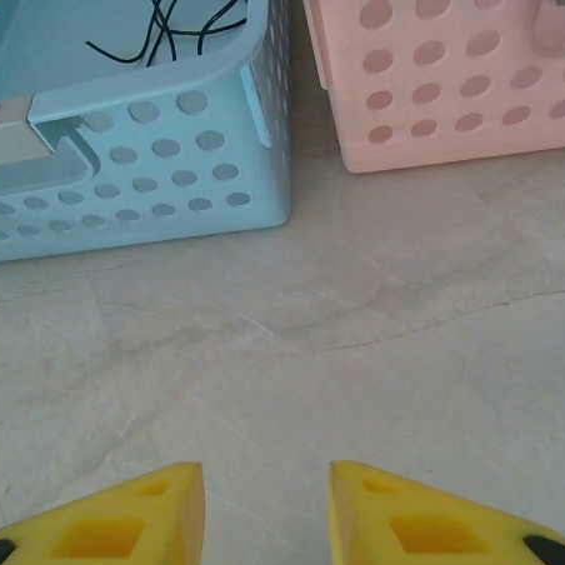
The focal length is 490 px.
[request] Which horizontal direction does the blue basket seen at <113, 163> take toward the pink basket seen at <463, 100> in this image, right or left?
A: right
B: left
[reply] A
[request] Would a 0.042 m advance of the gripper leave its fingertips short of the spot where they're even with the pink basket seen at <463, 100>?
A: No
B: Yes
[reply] B
